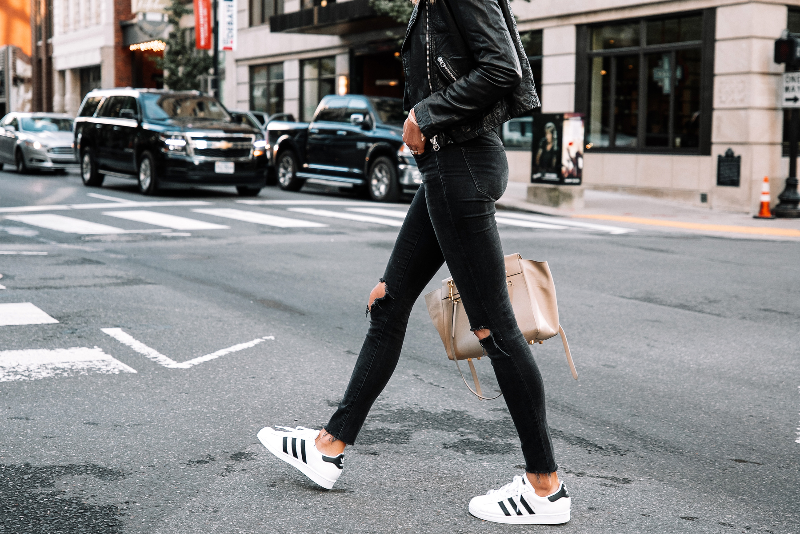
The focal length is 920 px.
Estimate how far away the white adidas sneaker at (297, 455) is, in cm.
331.1
